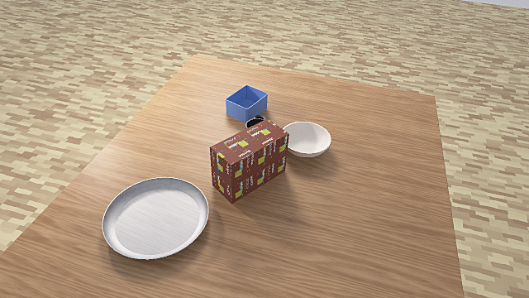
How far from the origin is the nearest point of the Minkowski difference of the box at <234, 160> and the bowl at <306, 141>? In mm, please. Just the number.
38
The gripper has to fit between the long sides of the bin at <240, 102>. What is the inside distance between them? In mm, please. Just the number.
85
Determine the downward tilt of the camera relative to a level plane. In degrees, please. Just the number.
41
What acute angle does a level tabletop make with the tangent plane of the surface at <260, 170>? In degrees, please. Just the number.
90
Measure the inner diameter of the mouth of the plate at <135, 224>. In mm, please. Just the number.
231
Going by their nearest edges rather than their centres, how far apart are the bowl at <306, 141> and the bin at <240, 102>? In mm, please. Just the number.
128
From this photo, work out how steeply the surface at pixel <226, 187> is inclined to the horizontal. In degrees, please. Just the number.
90
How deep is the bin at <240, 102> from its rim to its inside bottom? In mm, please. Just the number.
53
